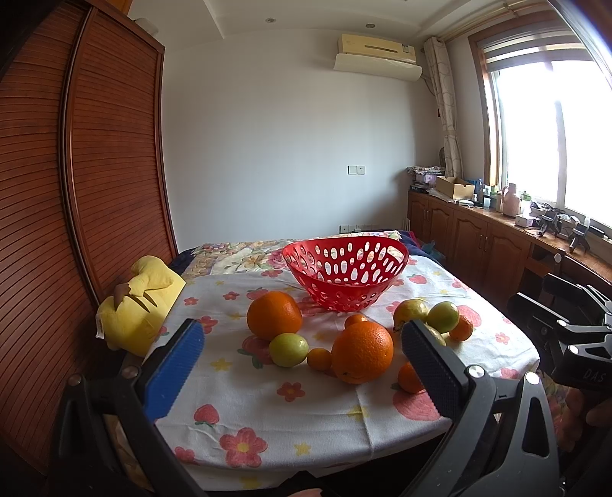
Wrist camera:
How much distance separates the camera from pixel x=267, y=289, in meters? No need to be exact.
around 0.52 m
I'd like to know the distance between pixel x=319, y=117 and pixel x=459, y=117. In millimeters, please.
around 1378 mm
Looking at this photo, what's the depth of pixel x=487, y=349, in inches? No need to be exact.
around 11 in
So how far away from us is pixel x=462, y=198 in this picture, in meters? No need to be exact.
around 1.54 m
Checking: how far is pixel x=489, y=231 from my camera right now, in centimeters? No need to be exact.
around 119 cm
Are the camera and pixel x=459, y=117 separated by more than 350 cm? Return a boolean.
false
